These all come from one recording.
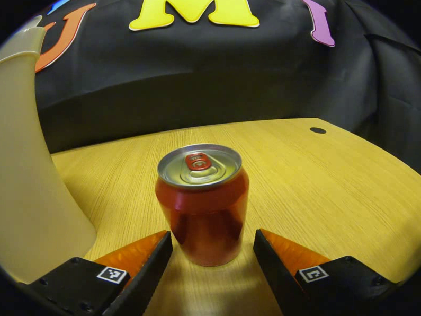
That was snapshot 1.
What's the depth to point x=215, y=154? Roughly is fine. Roughly 10 centimetres
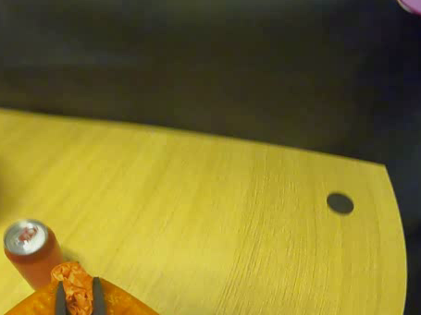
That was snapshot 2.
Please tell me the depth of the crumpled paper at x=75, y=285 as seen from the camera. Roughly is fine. Roughly 12 centimetres
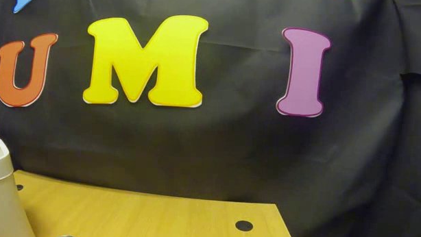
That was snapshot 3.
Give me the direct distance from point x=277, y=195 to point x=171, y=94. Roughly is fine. Roughly 48 centimetres
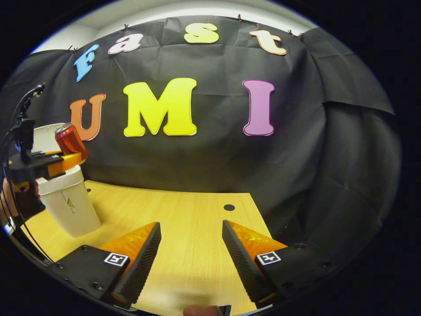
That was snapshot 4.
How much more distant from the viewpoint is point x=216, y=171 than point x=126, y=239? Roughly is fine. Roughly 57 centimetres
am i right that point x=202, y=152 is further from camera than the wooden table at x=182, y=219 Yes
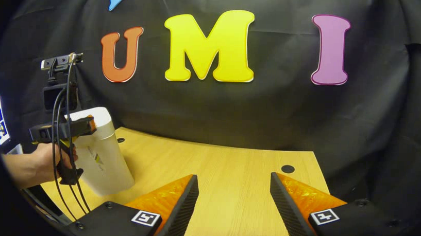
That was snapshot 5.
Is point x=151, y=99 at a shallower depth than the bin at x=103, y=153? No
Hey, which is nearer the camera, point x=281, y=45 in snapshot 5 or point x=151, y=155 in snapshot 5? Point x=281, y=45 in snapshot 5
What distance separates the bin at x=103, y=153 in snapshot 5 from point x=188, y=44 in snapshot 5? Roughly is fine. Roughly 50 centimetres
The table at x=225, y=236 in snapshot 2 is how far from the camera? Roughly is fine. Roughly 43 centimetres
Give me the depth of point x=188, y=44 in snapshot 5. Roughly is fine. Roughly 54 centimetres
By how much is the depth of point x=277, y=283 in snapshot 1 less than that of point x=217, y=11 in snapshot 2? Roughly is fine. 35 centimetres
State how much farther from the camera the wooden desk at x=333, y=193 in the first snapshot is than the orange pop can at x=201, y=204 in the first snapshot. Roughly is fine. Roughly 10 centimetres
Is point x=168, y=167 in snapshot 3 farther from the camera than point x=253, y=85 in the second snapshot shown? Yes
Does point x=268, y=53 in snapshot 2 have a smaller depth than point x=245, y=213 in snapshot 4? Yes
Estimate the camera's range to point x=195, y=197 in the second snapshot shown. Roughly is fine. Roughly 49 centimetres
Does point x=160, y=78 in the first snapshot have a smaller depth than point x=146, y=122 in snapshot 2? Yes
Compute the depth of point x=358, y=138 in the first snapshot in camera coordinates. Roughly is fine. Roughly 34 centimetres
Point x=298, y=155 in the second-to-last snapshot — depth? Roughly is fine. Roughly 61 centimetres
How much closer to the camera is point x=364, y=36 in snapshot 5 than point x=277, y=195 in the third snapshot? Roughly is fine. 33 centimetres
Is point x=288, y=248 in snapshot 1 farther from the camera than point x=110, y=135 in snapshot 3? No
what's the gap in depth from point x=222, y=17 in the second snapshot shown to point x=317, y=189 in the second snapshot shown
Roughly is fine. Roughly 11 centimetres
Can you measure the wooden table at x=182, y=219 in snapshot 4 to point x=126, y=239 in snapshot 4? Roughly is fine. Roughly 48 centimetres
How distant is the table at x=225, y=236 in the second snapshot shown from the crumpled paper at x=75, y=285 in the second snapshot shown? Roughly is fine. Roughly 33 centimetres
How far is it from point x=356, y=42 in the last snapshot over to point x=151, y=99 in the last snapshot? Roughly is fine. Roughly 86 centimetres
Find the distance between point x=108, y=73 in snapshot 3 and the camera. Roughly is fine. Roughly 56 centimetres
